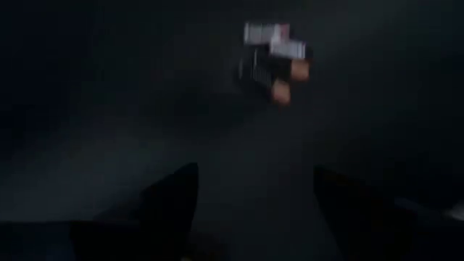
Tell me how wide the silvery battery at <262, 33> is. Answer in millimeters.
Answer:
16 mm
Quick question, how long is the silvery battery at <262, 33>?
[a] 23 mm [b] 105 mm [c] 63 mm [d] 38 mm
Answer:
[d] 38 mm
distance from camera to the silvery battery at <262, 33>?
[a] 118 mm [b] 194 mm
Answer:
[b] 194 mm
